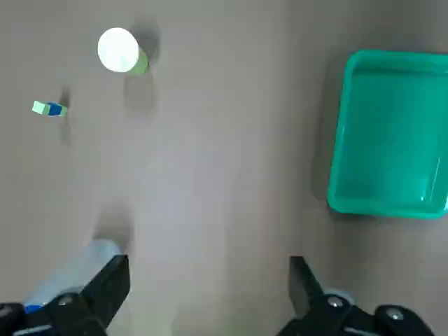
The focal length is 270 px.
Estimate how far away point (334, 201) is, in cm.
57.9
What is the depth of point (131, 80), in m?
0.577
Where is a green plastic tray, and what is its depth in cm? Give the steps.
Pixel: (389, 166)
Endpoints: (386, 215), (396, 51)
Span in the image = √((396 − 386)² + (215 − 51)²) = 164 px
Physical span ≈ 32.9 cm
Distance = focal length × physical span / span in the image = 270 × 32.9 / 164 = 54.2 cm
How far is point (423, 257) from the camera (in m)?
0.621
